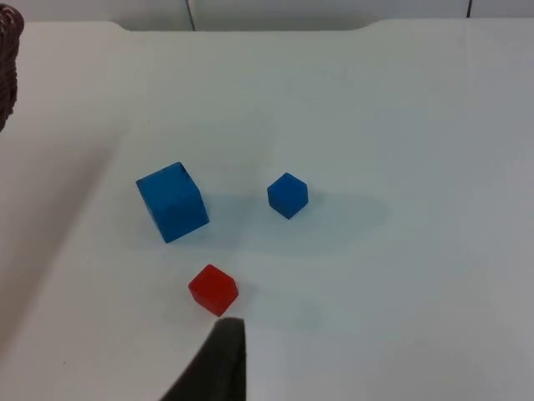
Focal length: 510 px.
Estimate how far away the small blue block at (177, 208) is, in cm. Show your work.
Real size ≈ 6.7 cm
Edges: (158, 170), (189, 231)
Apparent size = sqrt((189 - 158)^2 + (231 - 170)^2) = 68 px
Depth = focal length * real size / apparent size = 510 * 6.7 / 68 = 50.2 cm
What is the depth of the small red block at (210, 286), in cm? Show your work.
Real size ≈ 3.8 cm
Edges: (197, 274), (229, 303)
Apparent size = sqrt((229 - 197)^2 + (303 - 274)^2) = 43 px
Depth = focal length * real size / apparent size = 510 * 3.8 / 43 = 45.1 cm
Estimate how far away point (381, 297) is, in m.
0.440
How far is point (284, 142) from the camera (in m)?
0.584
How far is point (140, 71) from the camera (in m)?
0.711
